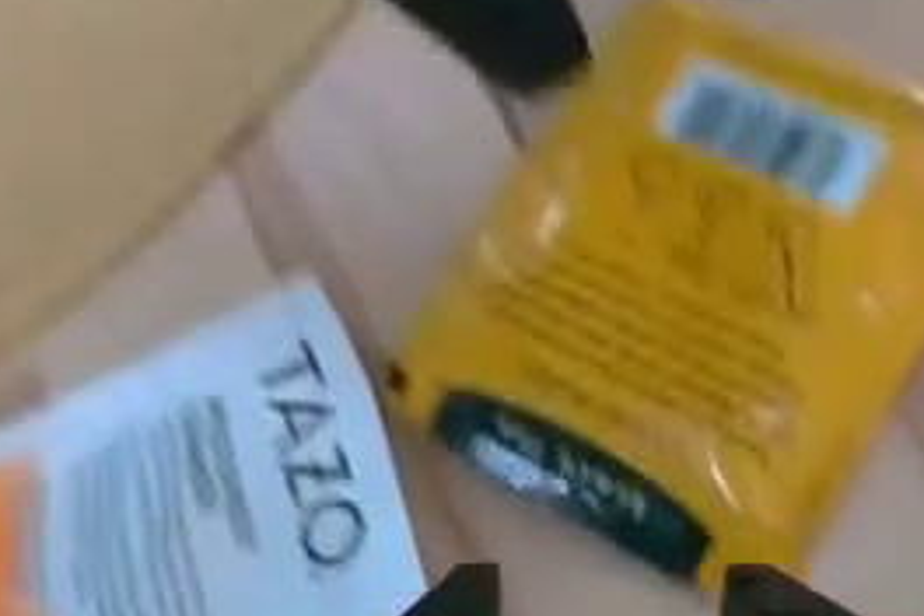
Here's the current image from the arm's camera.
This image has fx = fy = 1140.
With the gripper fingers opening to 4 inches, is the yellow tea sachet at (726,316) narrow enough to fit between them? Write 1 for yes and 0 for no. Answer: 1
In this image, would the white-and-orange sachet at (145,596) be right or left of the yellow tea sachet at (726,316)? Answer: Left
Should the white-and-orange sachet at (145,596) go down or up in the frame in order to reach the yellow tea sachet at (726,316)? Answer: Up
